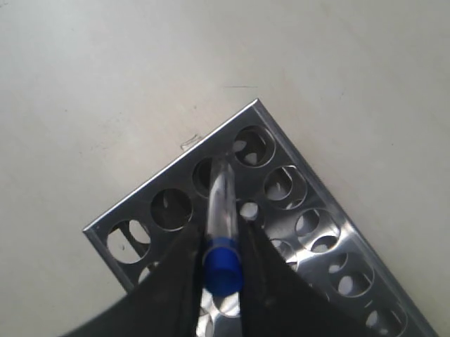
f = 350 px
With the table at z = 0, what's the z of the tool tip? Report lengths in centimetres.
The tips are 13.5 cm up.
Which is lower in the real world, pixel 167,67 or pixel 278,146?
It's pixel 167,67.
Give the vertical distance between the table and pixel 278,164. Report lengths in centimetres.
It's 8.7 cm up.
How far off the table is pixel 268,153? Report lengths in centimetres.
It's 8.5 cm up.
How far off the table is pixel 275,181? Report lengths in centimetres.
Its height is 8.4 cm.
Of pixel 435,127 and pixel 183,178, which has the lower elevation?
Pixel 435,127 is lower.
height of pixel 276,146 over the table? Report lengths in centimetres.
It's 8.7 cm up.
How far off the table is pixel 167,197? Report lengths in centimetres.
Its height is 8.4 cm.
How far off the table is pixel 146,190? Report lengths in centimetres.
It's 8.7 cm up.
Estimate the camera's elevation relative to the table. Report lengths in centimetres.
It's 25.7 cm up.
